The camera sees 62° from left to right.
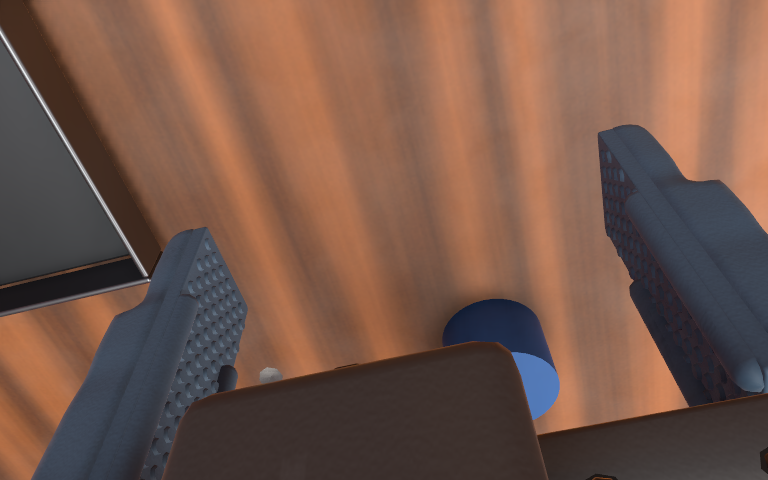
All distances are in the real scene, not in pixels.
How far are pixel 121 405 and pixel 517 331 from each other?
21.8cm

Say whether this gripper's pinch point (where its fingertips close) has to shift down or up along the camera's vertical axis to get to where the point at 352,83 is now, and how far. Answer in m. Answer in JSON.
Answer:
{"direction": "up", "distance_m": 0.059}

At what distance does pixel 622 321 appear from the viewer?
327 millimetres

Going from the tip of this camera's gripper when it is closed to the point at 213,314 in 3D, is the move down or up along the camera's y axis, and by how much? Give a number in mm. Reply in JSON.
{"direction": "down", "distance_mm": 21}

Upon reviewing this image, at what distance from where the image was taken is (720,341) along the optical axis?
0.294 feet

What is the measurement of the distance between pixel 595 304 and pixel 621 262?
0.027 metres

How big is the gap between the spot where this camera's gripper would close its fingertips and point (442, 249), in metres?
0.144

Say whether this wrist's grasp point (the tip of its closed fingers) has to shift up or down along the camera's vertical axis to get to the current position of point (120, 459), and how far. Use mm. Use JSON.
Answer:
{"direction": "down", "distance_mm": 38}

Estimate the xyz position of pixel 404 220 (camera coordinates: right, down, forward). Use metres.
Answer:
(0.009, -0.009, 0.290)

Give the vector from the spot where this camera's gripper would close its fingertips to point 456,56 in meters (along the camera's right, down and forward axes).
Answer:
(0.023, -0.069, 0.090)

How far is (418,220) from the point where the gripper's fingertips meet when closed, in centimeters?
13.3

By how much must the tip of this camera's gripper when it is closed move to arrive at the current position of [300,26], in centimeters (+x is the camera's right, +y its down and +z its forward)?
(-3.8, -7.8, 8.3)

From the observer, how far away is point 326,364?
34.0 centimetres

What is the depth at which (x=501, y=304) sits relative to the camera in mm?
314

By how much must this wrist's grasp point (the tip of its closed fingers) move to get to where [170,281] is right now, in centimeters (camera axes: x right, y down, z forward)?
(-5.3, 1.2, -1.9)

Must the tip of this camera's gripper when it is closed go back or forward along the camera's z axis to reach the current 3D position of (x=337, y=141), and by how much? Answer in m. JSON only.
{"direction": "forward", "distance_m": 0.109}

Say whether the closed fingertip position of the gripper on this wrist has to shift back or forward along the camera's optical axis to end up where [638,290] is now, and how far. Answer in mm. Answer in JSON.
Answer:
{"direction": "back", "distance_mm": 26}

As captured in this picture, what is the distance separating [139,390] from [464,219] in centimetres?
19.9

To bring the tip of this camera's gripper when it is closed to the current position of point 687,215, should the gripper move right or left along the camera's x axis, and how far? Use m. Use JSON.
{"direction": "right", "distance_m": 0.047}

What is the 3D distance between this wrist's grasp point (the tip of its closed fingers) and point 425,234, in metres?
0.137
